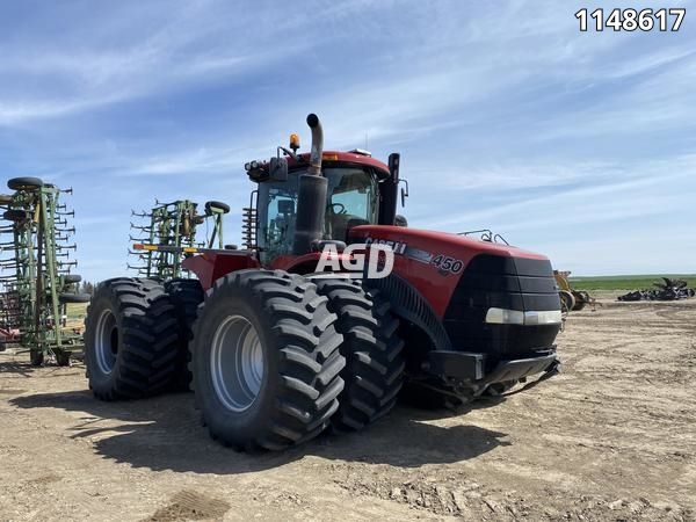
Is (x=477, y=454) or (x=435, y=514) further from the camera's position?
(x=477, y=454)

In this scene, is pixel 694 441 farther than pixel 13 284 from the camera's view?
No

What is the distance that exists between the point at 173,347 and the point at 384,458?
350 centimetres

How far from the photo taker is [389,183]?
689 cm

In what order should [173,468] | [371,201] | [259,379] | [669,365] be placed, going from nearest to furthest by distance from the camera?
[173,468] < [259,379] < [371,201] < [669,365]

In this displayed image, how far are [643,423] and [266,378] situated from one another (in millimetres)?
3756

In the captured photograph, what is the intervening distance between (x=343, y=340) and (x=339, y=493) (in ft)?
3.88

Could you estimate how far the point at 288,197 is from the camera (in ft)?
21.8

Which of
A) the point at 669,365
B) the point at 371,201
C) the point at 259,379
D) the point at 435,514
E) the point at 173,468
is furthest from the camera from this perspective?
the point at 669,365

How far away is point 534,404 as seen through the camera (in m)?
6.76

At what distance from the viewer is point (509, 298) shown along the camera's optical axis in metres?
4.90

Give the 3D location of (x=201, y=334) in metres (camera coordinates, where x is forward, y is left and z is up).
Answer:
(5.52, 1.32, -0.66)

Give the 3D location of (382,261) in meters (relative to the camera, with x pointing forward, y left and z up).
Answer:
(5.53, -0.31, -0.01)

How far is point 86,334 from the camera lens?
8.02 metres

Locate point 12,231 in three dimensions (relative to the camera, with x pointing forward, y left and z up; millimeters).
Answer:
(11031, 6049, 533)

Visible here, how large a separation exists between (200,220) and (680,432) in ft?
37.3

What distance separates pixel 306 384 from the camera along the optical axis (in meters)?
4.44

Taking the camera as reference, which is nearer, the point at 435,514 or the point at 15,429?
the point at 435,514

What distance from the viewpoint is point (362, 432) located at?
528cm

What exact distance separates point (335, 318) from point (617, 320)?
55.6 ft

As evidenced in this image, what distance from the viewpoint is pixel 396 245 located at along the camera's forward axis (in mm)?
5516

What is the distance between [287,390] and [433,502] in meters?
1.28

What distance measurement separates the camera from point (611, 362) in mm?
10125
